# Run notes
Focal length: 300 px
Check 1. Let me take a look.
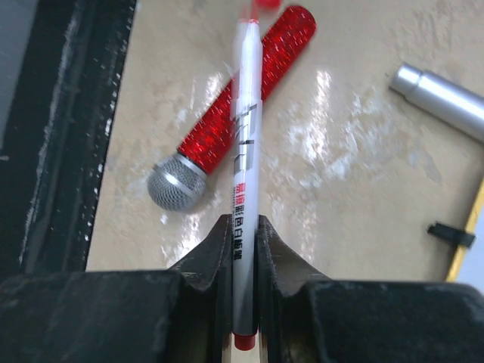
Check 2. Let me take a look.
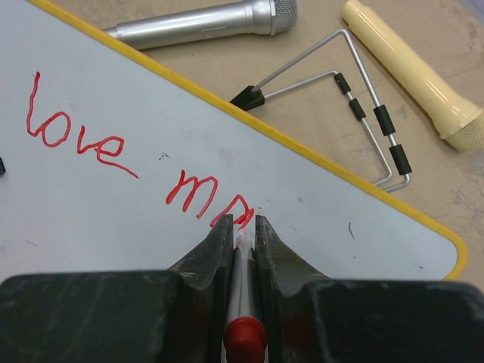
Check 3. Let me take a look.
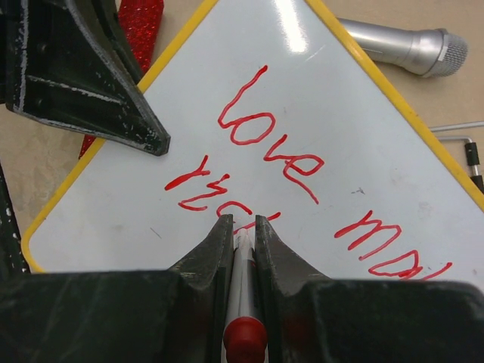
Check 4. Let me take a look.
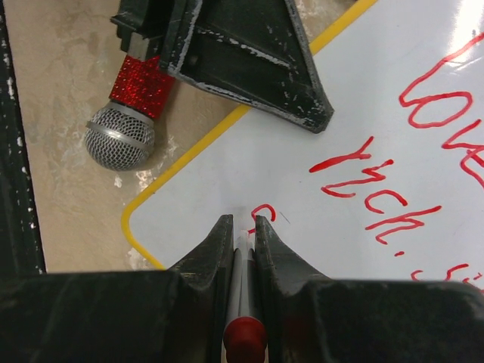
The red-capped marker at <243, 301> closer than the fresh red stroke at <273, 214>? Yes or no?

yes

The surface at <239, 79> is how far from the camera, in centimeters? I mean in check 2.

36.6

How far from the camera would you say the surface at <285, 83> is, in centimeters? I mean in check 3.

16.1

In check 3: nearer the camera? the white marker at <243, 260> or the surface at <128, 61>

white marker at <243, 260>

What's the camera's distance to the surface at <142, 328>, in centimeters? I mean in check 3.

3.0

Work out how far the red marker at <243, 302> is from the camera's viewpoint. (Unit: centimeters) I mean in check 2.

8.5

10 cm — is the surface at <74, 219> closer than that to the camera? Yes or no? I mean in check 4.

no

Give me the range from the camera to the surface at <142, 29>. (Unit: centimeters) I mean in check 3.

28.3

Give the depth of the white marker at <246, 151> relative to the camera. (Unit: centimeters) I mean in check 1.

11.0

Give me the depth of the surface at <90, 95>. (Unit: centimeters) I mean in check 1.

31.6

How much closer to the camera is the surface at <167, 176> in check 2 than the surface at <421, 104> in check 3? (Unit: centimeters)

13.9

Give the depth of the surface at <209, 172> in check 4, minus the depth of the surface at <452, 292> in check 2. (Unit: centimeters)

13.5

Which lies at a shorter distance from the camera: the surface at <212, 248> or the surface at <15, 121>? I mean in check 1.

surface at <212, 248>

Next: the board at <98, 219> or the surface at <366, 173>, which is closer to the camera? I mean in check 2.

board at <98, 219>

